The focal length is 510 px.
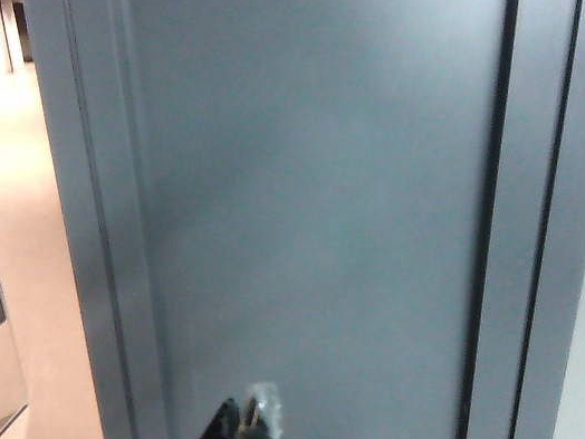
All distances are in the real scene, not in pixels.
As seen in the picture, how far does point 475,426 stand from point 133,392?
0.237 meters

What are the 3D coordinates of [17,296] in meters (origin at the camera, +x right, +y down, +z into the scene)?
(-1.225, 0.343, 2.275)

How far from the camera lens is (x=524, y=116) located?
261mm

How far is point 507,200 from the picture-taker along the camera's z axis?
282 millimetres

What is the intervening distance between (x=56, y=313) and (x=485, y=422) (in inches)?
84.31

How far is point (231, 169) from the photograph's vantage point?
0.979 feet

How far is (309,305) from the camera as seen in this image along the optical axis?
0.329 m

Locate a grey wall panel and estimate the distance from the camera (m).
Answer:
(319,190), 0.297 m

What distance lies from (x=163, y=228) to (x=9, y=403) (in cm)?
161.8

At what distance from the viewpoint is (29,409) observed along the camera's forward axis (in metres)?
1.622

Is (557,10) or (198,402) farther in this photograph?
(198,402)

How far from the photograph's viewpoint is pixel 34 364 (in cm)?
182.9

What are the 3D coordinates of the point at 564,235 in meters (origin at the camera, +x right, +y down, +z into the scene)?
(0.151, 0.009, 0.284)

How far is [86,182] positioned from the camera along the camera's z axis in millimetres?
306

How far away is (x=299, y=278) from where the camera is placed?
32.2 cm

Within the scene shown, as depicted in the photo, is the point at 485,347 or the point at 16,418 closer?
the point at 485,347

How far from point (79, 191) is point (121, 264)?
5.3 centimetres

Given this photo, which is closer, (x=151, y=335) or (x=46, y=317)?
(x=151, y=335)
